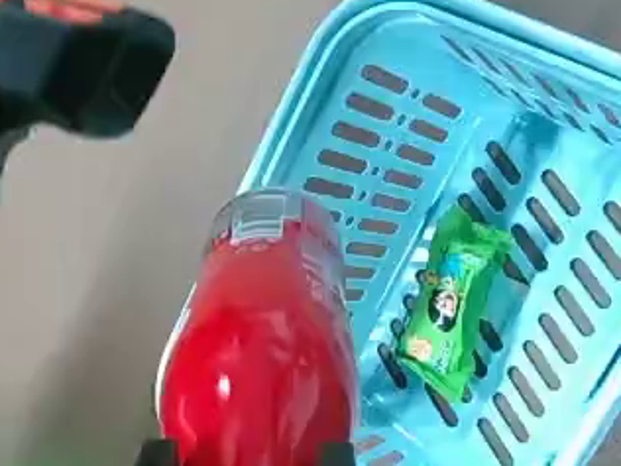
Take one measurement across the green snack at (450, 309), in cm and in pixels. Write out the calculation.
Physical size ≈ 11.7 cm
Edges: (427, 382), (478, 223)
Size in pixels = √((478 − 427)² + (382 − 223)²) = 167 px
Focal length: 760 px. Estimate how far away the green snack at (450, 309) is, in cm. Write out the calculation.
Distance = focal length × physical size / size in pixels = 760 × 11.7 / 167 = 53.2 cm
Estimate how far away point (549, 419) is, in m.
0.514
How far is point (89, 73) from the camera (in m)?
0.225
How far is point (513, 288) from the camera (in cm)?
53.4
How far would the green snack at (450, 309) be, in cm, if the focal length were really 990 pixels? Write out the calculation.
Distance = focal length × physical size / size in pixels = 990 × 11.7 / 167 = 69.4 cm
